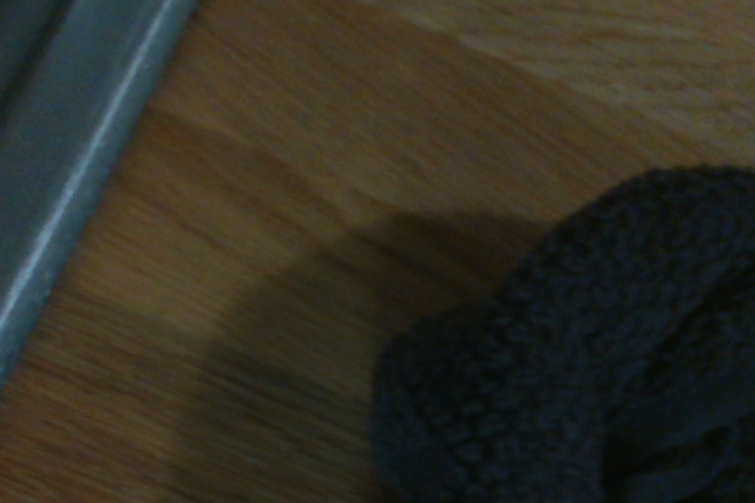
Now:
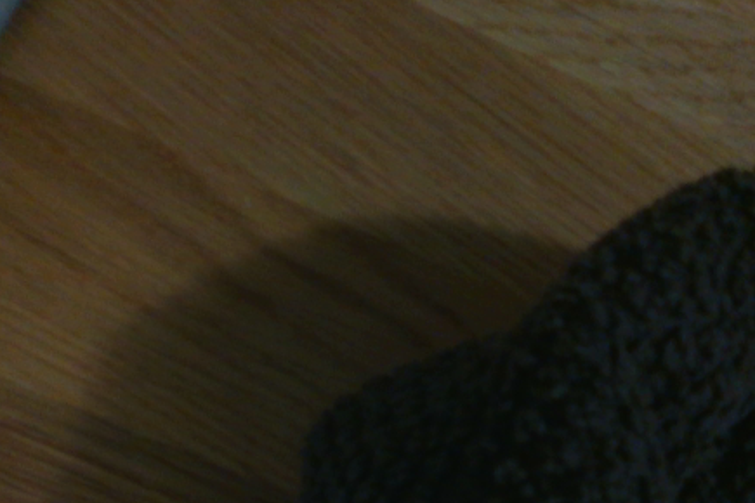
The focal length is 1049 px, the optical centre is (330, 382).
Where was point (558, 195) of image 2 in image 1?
[575, 184]
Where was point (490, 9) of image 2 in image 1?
[521, 46]
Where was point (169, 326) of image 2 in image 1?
[286, 287]
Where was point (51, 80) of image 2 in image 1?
[197, 113]
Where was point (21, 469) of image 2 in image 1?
[188, 386]
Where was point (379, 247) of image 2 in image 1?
[438, 227]
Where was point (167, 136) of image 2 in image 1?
[281, 150]
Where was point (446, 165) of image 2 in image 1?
[489, 165]
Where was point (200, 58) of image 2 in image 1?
[303, 92]
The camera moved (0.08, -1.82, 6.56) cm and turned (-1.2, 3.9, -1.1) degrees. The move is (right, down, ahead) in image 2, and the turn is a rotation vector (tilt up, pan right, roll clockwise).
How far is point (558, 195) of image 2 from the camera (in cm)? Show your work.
Match in image 1: (575, 184)
Lens distortion: small
With the camera's turn undone = (575, 184) rotated by (1.2, -3.9, 1.1) degrees = (506, 168)
Disparity in x = 506 - 558 = -52 px
Pixels from centre = 506 - 330 = 176 px
Depth = (focal length · move right - pixels from centre · move ahead) / disparity = (1049 · 0.08 - 176 · 6.56) / (-52) = (83.92 - 1154.56) / (-52) = -1070.64 / (-52) = 20.6 cm
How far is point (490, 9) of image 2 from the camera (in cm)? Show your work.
Match in image 1: (521, 46)
Lens distortion: small
With the camera's turn undone = (521, 46) rotated by (1.2, -3.9, 1.1) degrees = (456, 28)
Disparity in x = 456 - 490 = -34 px
Pixels from centre = 456 - 330 = 126 px
Depth = (focal length · move right - pixels from centre · move ahead) / disparity = (1049 · 0.08 - 126 · 6.56) / (-34) = (83.92 - 826.56) / (-34) = -742.64 / (-34) = 21.8 cm
